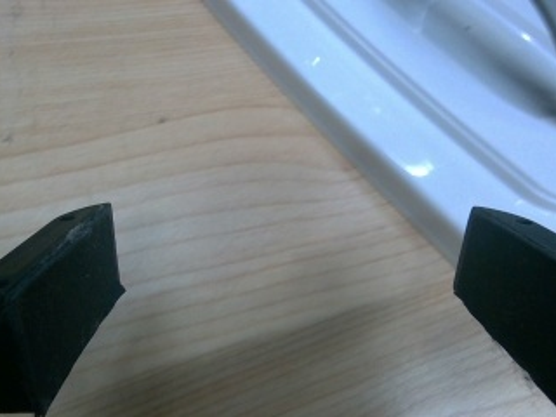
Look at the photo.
Comparing how far the spot at [146, 75] and the spot at [65, 167] are from the camera, the nearer is the spot at [65, 167].
The camera sees the spot at [436, 263] at a depth of 132 mm.
The spot at [428, 202] is at a depth of 132 mm.
Of the spot at [520, 77] and the spot at [221, 285], the shallower in depth is the spot at [221, 285].
From the look of it, the spot at [289, 332] is 114 mm from the camera.
In the real scene, the spot at [221, 285] and the spot at [428, 202] are separated by 75 mm, point to point.
